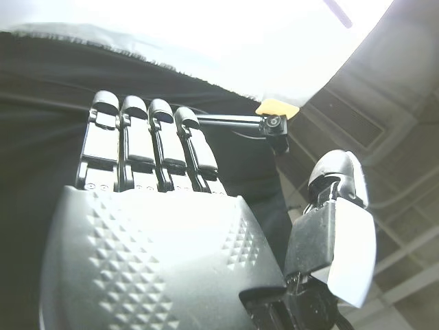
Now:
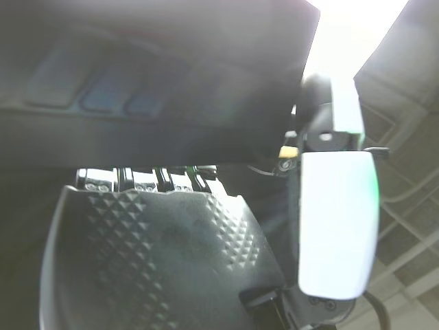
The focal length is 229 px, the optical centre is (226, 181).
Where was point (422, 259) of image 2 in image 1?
[401, 266]
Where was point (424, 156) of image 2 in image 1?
[411, 164]
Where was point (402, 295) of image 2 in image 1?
[379, 300]
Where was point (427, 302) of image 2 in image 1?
[403, 308]
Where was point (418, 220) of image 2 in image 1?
[400, 227]
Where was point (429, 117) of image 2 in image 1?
[418, 126]
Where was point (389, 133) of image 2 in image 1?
[379, 138]
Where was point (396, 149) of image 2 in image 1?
[384, 156]
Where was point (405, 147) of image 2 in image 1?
[392, 154]
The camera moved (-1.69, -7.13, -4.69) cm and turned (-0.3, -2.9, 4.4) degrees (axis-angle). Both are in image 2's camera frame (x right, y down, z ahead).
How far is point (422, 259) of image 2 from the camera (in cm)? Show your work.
In image 1: (401, 266)
Lens distortion: too large to triangulate
Depth by eye ≈ 201.0 cm
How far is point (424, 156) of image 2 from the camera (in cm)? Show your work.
In image 1: (411, 164)
Lens distortion: too large to triangulate
Depth by eye ≈ 192.4 cm
